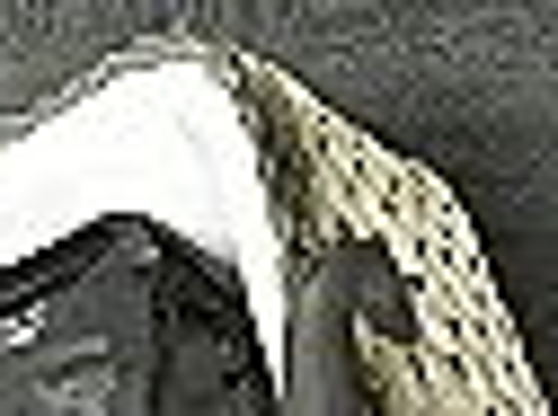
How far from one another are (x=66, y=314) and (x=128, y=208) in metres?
0.039

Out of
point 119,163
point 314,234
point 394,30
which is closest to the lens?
point 314,234

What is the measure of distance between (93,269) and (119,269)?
1.1cm

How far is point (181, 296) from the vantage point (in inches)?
11.14

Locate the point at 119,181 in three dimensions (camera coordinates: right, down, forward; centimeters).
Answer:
(-5.0, -0.9, 24.5)

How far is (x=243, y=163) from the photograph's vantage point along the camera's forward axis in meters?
0.188

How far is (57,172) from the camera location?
0.771 ft

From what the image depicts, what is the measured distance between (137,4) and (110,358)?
0.270 meters

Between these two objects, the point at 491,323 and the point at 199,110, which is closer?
the point at 199,110

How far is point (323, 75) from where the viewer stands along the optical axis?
0.381 m

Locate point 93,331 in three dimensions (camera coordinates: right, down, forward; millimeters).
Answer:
(-58, 38, 249)

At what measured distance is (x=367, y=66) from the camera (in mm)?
370

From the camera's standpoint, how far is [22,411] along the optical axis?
0.800ft

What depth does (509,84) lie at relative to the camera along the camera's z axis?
334mm

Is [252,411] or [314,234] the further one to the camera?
[252,411]

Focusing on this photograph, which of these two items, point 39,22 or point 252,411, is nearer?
point 252,411

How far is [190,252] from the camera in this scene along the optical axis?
0.287 meters

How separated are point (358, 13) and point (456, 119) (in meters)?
0.078

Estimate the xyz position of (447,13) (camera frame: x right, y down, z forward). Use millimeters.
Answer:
(79, -92, 355)

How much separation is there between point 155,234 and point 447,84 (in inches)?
6.23

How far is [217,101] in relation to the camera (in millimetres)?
194

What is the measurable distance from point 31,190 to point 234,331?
9.8 cm

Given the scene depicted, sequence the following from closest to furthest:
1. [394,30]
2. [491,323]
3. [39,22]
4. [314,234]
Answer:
[314,234] < [491,323] < [394,30] < [39,22]
